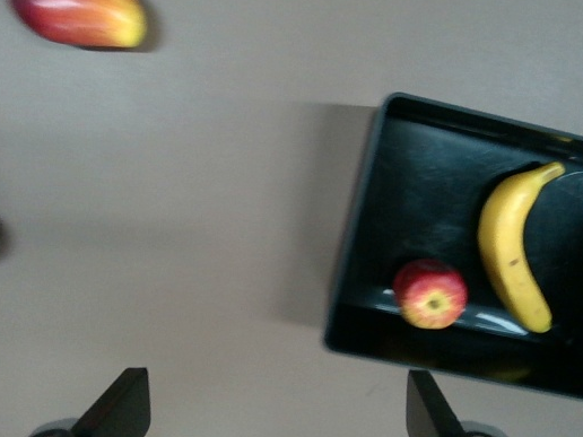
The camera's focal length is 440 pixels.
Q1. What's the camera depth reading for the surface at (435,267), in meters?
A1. 0.45 metres

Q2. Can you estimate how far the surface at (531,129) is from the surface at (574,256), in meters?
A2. 0.21 metres

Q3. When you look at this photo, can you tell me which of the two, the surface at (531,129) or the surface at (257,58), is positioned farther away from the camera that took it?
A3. the surface at (257,58)

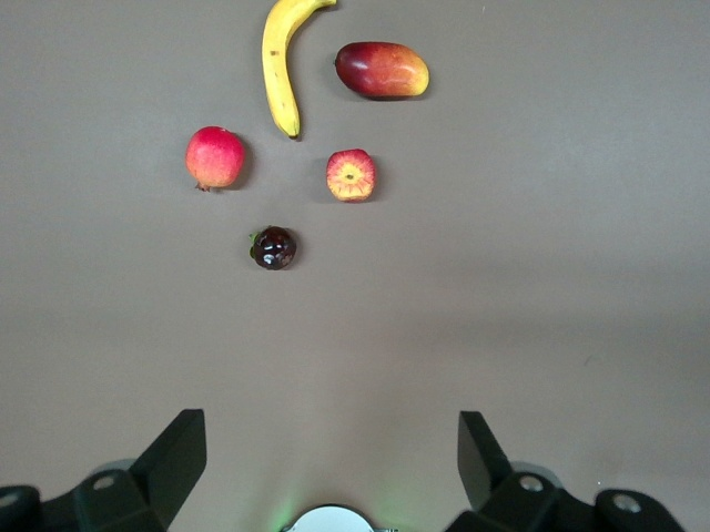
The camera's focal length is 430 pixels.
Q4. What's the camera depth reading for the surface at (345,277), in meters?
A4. 0.64 metres

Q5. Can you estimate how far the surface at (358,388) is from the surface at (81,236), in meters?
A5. 0.48 metres

